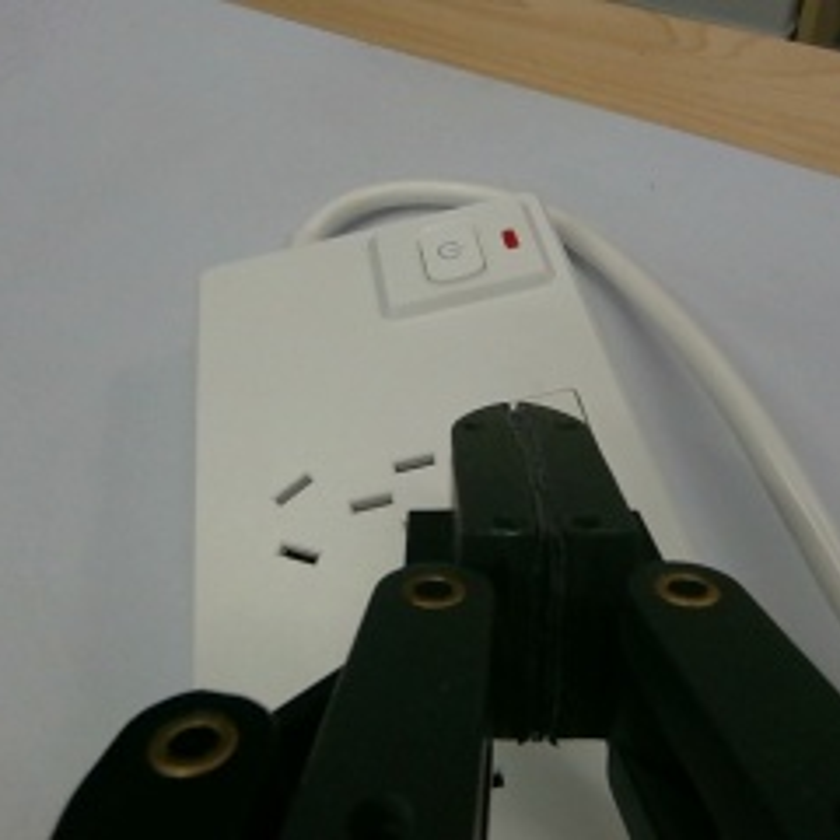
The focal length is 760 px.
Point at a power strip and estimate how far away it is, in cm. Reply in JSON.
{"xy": [376, 330], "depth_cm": 16.7}
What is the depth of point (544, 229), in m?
0.180
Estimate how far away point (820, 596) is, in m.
0.146
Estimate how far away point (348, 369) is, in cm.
16.1
